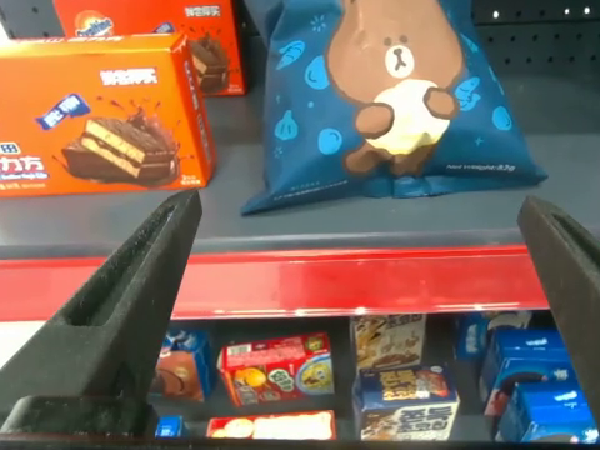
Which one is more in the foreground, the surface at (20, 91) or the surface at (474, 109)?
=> Looks like the surface at (474, 109).
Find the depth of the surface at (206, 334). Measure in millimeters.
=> It's roughly 614 millimeters from the lens.
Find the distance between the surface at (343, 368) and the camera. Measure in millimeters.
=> Maybe 614 millimeters.
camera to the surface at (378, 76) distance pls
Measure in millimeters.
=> The surface at (378, 76) sits about 238 millimeters away.
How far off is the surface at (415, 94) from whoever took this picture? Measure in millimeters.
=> The depth is 239 millimeters.
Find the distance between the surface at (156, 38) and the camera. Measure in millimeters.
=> 272 millimeters or so.
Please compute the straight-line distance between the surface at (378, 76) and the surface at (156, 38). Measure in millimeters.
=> The distance is about 146 millimeters.
